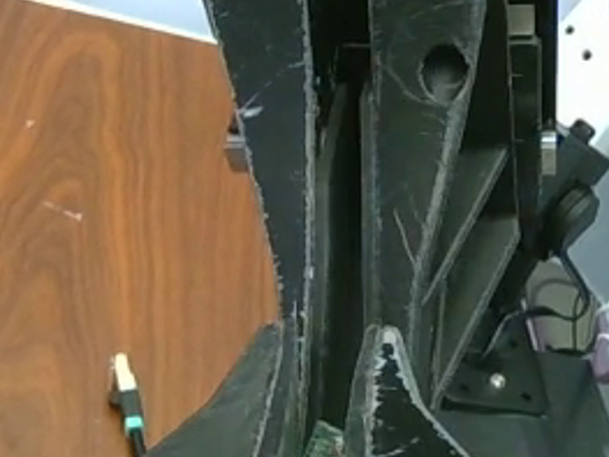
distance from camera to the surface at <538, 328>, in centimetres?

The surface at <538, 328> sits about 57 centimetres away.

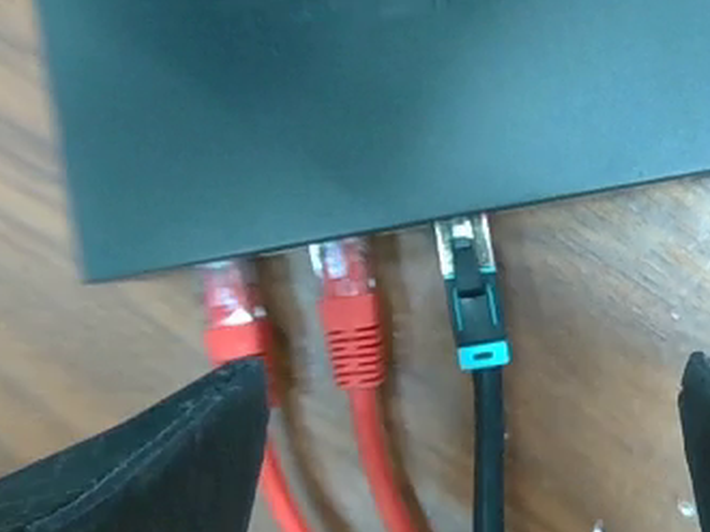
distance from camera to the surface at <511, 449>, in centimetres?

The surface at <511, 449> sits about 20 centimetres away.

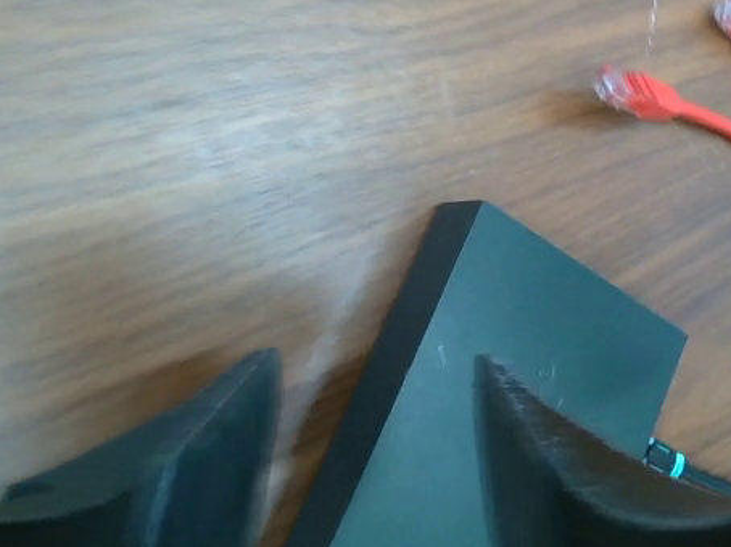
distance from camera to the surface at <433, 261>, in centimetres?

The surface at <433, 261> sits about 18 centimetres away.

